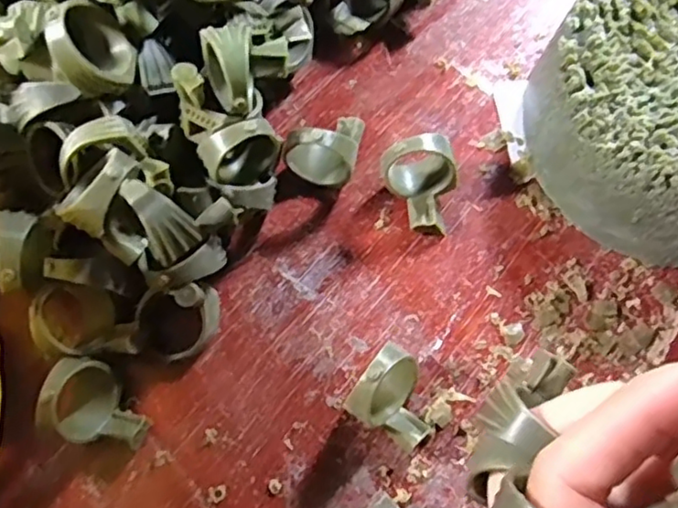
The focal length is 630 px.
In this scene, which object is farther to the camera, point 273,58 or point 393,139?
point 393,139

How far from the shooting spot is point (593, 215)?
21.2 cm

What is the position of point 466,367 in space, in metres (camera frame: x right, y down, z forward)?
(0.043, 0.038, 0.209)

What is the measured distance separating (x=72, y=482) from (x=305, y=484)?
0.075 m

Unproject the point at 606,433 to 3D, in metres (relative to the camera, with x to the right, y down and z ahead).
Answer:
(0.054, 0.036, 0.123)

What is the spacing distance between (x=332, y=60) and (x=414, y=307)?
0.108 metres

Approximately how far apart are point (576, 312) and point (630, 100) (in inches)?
2.82

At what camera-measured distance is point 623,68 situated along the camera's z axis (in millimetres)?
195

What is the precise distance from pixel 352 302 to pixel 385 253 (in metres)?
0.022

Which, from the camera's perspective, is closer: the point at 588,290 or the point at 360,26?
the point at 588,290

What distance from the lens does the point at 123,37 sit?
207 millimetres

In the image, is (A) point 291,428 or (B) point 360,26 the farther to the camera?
(B) point 360,26

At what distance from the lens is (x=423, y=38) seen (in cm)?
25.5

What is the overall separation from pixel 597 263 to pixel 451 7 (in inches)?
4.80

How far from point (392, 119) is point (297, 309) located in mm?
83

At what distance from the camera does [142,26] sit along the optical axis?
20.6cm

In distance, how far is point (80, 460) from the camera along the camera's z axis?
0.694 ft

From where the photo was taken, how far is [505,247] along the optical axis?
22.3 centimetres

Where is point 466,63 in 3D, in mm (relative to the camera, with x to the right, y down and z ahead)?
(51, -77, 250)

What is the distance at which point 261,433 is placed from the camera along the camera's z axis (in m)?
0.209

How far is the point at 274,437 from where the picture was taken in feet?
0.681
